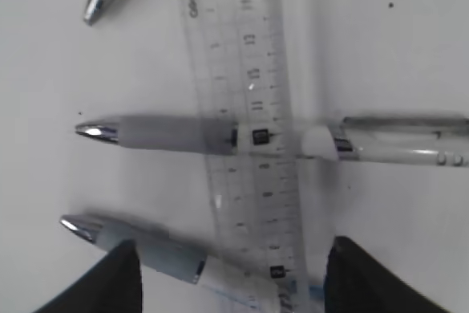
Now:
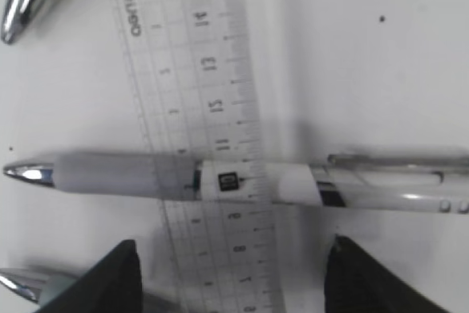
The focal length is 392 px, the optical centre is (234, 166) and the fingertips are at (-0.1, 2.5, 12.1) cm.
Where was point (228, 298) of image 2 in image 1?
[256, 237]
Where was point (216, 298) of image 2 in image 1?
[246, 237]
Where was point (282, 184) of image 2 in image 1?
[305, 141]
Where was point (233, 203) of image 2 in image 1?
[263, 155]
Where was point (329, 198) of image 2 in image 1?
[344, 153]
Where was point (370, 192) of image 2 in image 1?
[379, 148]
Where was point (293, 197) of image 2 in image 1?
[314, 151]
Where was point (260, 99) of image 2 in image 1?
[289, 68]
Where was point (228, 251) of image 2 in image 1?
[258, 196]
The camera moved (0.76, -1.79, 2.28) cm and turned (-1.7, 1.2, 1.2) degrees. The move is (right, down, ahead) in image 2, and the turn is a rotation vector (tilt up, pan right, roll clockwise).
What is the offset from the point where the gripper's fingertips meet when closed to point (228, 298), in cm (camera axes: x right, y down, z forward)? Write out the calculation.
Match in image 1: (256, 237)
Lens distortion: small
With the camera's turn undone = (256, 237) rotated by (1.7, -1.2, -1.2) degrees = (249, 225)
Disparity in y = 225 − 298 = -73 px
Pixels from centre = 225 − 166 = 59 px
Depth = (focal length × move down − pixels from centre × move ahead) ÷ disparity = (392 × (-1.79) − 59 × 2.28) ÷ (-73) = (-701.68 − 134.52) ÷ (-73) = -836.2 ÷ (-73) = 11.5 cm
Right of the camera = (x − centre x) × depth ÷ focal length = (228 − 234) × 11.5 ÷ 392 = -0.2 cm
Down from the camera = (y − centre y) × depth ÷ focal length = (298 − 166) × 11.5 ÷ 392 = 3.9 cm
From the fingertips = (right, down, depth) − fingertips = (-0.2, 3.9, 11.5) − (-0.1, 2.5, 12.1) = (-0.1, 1.4, -0.6) cm
Between the fingers? yes
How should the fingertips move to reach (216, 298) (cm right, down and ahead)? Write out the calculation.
Match in image 1: (246, 237)
Lens distortion: small
With the camera's turn undone = (246, 237) rotated by (1.7, -1.2, -1.2) degrees = (239, 225)
Disparity in y = 225 − 298 = -73 px
Pixels from centre = 225 − 166 = 59 px
Depth = (focal length × move down − pixels from centre × move ahead) ÷ disparity = (392 × (-1.79) − 59 × 2.28) ÷ (-73) = (-701.68 − 134.52) ÷ (-73) = -836.2 ÷ (-73) = 11.5 cm
Right of the camera = (x − centre x) × depth ÷ focal length = (216 − 234) × 11.5 ÷ 392 = -0.5 cm
Down from the camera = (y − centre y) × depth ÷ focal length = (298 − 166) × 11.5 ÷ 392 = 3.9 cm
From the fingertips = (right, down, depth) − fingertips = (-0.5, 3.9, 11.5) − (-0.1, 2.5, 12.1) = (-0.4, 1.4, -0.6) cm
Between the fingers? yes
